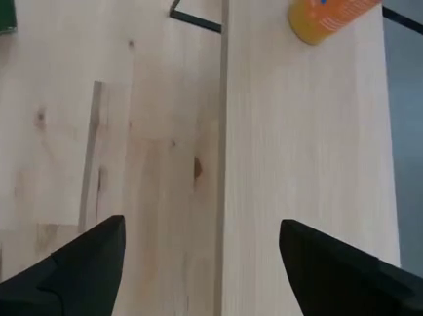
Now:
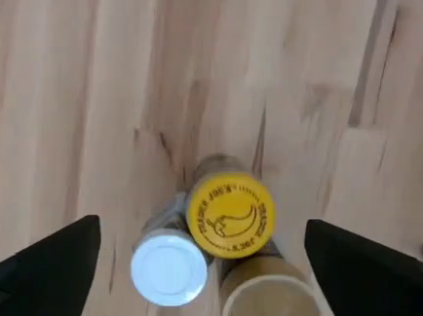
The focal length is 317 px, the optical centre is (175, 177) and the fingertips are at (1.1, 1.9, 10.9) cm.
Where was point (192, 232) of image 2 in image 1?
out of view
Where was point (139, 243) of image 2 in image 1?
out of view
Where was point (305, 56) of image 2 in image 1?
[34, 203]
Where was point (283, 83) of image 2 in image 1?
[16, 224]
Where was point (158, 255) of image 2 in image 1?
out of view
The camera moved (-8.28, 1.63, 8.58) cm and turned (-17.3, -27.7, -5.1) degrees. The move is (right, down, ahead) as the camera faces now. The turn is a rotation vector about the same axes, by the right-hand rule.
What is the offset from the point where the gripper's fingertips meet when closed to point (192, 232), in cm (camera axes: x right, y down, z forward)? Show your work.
Same point in image 1: out of view, so can't triangulate
Depth ≈ 17.8 cm
Right of the camera = (x - centre x) * depth / focal length = (192 - 175) * 17.8 / 317 = 1.0 cm
Down from the camera = (y - centre y) * depth / focal length = (232 - 177) * 17.8 / 317 = 3.1 cm
Offset = (right, down, depth) - fingertips = (1.0, 3.1, 17.8) - (1.1, 1.9, 10.9) = (-0.1, 1.2, 6.9) cm
Between the fingers? no
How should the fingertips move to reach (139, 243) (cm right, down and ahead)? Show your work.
Same point in image 1: out of view, so can't triangulate
Depth ≈ 18.8 cm
Right of the camera = (x - centre x) * depth / focal length = (139 - 175) * 18.8 / 317 = -2.1 cm
Down from the camera = (y - centre y) * depth / focal length = (243 - 177) * 18.8 / 317 = 3.9 cm
Offset = (right, down, depth) - fingertips = (-2.1, 3.9, 18.8) - (1.1, 1.9, 10.9) = (-3.2, 2.0, 7.9) cm
Between the fingers? no
